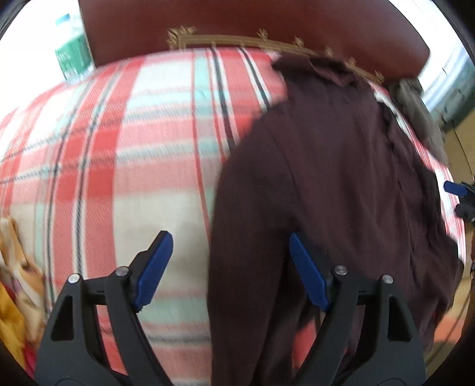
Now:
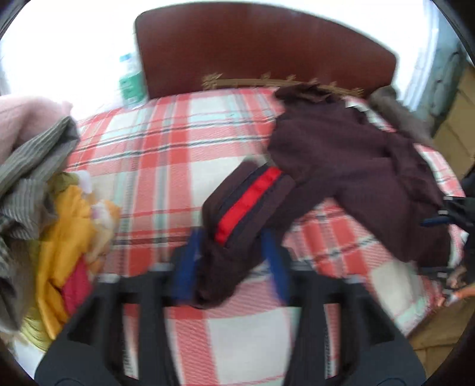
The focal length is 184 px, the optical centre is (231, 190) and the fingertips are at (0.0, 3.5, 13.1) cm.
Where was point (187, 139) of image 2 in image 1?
[118, 145]
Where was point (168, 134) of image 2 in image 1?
[96, 133]
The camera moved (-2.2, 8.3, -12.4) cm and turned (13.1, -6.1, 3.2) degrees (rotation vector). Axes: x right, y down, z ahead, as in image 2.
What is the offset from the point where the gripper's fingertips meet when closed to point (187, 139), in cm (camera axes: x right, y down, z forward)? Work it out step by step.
In image 1: (118, 145)
Lens distortion: noticeable, but triangulation still works here
Without the rotation = (118, 145) rotated by (-13.1, 6.1, -3.2) degrees = (145, 195)
Disparity in y = 195 − 139 = 56 px
Pixels from centre = 195 − 190 = 5 px
Depth = (focal length × move down − pixels from centre × move ahead) / disparity = (184 × 8.3 − 5 × (-12.4)) / 56 = (1527.2 − (-62)) / 56 = 1589.2 / 56 = 28.4 cm
Right of the camera ≈ -7.1 cm
Down from the camera ≈ -8.3 cm
From the fingertips = (right, down, depth) − fingertips = (-7.1, -8.3, 28.4) − (0.0, 3.5, 13.1) = (-7.1, -11.8, 15.3) cm
Between the fingers? no
